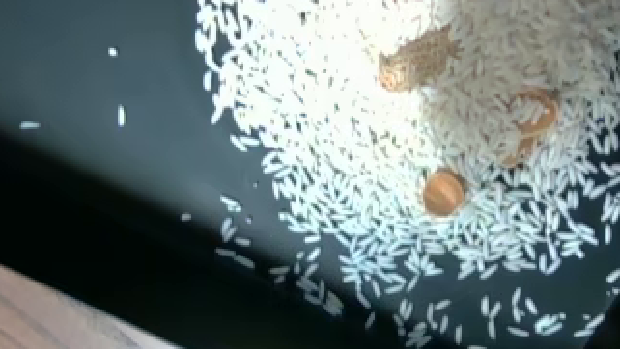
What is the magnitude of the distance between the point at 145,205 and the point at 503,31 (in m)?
0.125

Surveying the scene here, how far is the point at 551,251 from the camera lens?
0.189m

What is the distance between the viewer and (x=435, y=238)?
195mm

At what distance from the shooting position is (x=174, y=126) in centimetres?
20.7

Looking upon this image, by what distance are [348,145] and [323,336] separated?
2.45 inches

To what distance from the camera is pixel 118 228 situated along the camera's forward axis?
0.708ft

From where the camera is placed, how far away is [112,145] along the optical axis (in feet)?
0.698

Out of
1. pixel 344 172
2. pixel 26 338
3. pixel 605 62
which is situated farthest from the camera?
pixel 26 338

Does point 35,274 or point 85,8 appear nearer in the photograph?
point 35,274

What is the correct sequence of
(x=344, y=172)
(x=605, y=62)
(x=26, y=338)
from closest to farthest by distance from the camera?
(x=605, y=62), (x=344, y=172), (x=26, y=338)

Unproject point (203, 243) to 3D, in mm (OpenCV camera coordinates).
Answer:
(-34, 23, 214)

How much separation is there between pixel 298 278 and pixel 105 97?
8.4cm

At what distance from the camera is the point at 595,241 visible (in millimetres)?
185

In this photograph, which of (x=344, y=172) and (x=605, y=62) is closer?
(x=605, y=62)

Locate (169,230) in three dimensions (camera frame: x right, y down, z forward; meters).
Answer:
(-0.046, 0.019, 0.215)

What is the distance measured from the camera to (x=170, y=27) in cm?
20.0

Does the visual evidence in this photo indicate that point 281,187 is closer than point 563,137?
No

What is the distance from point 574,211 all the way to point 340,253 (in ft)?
0.247

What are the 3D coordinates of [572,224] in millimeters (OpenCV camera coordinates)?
(82, 15, 185)

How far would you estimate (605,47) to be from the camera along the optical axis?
172 mm

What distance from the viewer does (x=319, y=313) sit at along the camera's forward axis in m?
0.210

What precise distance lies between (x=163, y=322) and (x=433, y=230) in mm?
85

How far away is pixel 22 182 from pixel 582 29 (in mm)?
181
